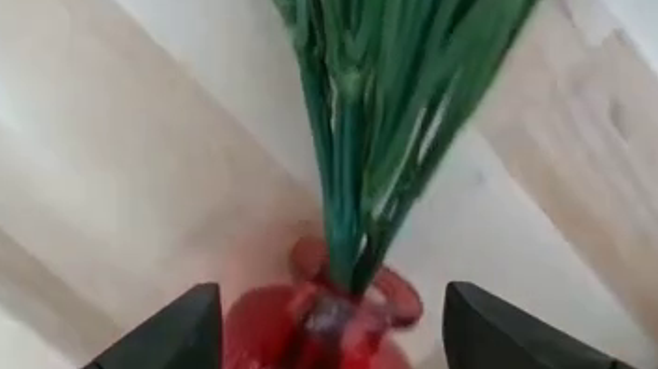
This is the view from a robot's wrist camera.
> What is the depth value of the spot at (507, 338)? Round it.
Somewhere near 0.08 metres.
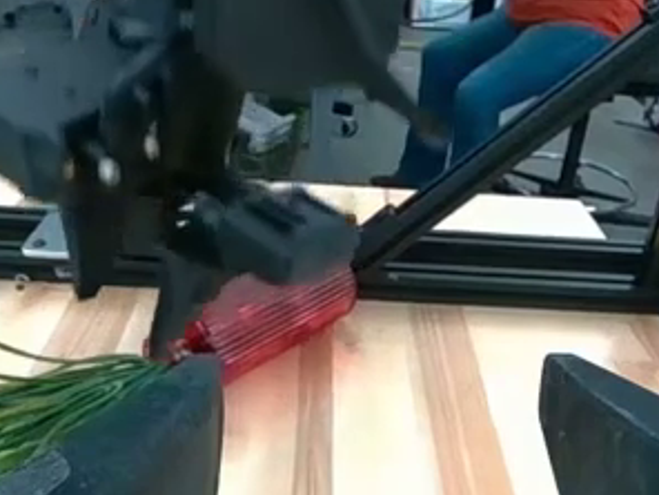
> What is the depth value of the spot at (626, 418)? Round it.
Somewhere near 0.08 metres.
